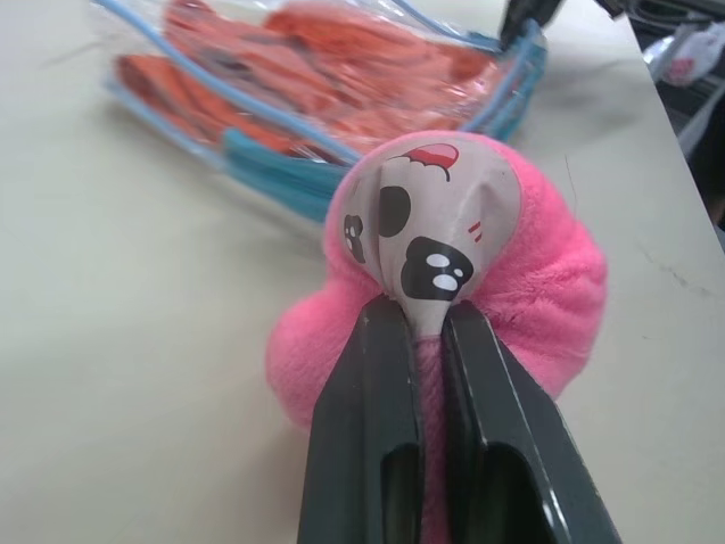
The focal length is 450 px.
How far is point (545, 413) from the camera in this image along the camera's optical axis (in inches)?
2.43

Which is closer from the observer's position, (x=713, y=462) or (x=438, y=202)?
(x=438, y=202)

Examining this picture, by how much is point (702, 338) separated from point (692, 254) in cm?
6.1

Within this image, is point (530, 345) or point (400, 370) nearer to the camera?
point (400, 370)

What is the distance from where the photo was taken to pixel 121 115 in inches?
7.76

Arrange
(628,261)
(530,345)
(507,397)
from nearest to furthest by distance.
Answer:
(507,397) < (530,345) < (628,261)

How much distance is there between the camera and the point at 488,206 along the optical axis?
0.087 m

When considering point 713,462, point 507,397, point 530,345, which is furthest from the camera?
point 713,462

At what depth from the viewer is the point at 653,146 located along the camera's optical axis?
0.992 feet

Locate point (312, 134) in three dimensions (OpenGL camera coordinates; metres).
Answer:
(-0.020, 0.054, -0.178)

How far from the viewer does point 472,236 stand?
83mm

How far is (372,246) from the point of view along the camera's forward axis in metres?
0.088

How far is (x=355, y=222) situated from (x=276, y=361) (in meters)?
0.037

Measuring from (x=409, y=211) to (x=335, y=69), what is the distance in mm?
174

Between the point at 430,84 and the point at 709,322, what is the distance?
172 millimetres

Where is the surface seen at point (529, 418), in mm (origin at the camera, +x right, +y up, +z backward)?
(23, -20, -61)

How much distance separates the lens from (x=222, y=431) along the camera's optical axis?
12.1 centimetres

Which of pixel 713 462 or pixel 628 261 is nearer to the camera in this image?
pixel 713 462

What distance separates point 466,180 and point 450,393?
0.132 feet

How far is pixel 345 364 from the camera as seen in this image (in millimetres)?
67

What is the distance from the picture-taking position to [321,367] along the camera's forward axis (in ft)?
0.307

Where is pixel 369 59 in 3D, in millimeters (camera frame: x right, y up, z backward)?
(4, 115, -241)
